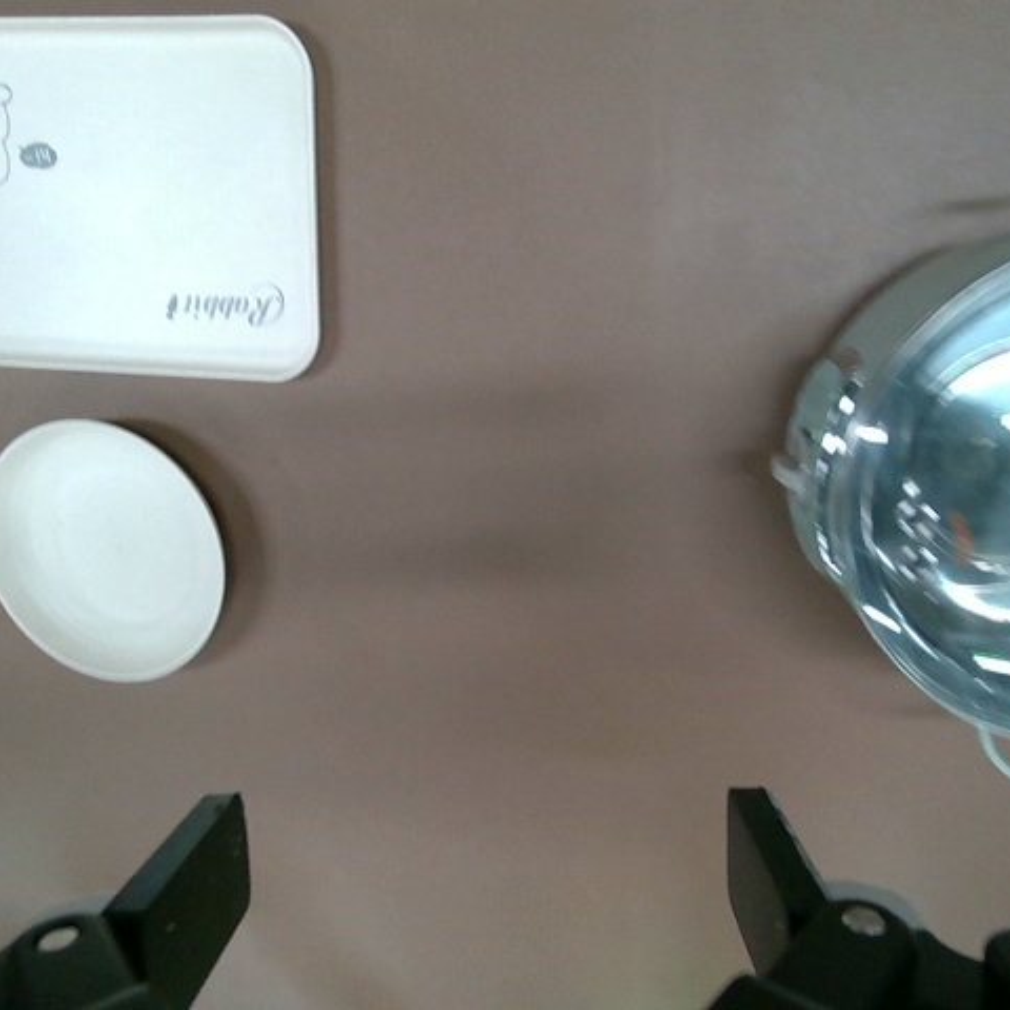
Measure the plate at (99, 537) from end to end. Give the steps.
True span ≈ 19.8 cm
Opposite edges: (4, 452), (199, 647)
Apparent span = √((199 − 4)² + (647 − 452)²) = 276 px
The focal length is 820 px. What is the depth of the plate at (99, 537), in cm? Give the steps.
Distance from the camera = focal length × true span / apparent span = 820 × 19.8 / 276 = 58.8 cm
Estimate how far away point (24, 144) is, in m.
0.54
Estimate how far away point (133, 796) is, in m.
0.67
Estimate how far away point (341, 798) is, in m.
0.64
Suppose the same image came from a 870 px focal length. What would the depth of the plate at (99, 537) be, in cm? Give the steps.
Distance from the camera = focal length × true span / apparent span = 870 × 19.8 / 276 = 62.4 cm
